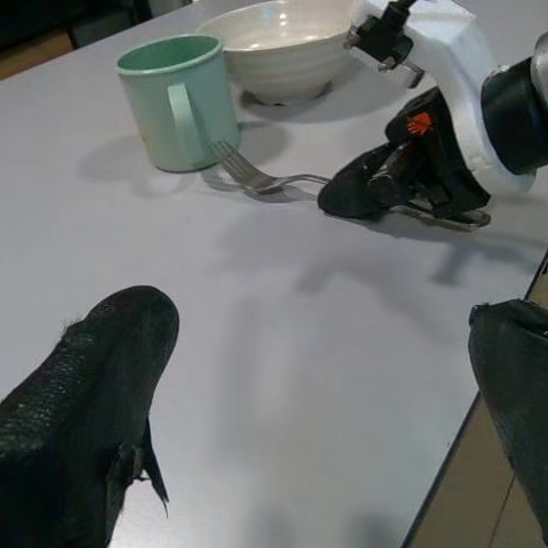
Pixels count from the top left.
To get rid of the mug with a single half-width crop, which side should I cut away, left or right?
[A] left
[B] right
A
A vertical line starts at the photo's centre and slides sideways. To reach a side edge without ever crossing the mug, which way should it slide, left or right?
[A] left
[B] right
B
